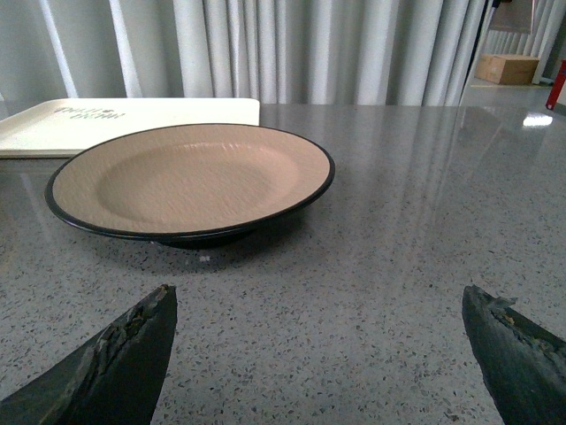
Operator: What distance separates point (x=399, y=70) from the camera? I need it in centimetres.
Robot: 69.6 centimetres
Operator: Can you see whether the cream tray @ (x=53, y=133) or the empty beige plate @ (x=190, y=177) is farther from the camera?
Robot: the cream tray
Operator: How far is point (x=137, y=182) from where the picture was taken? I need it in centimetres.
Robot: 30.8 centimetres
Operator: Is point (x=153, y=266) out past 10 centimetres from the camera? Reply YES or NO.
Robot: YES
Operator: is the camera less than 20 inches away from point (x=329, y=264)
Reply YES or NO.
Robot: YES
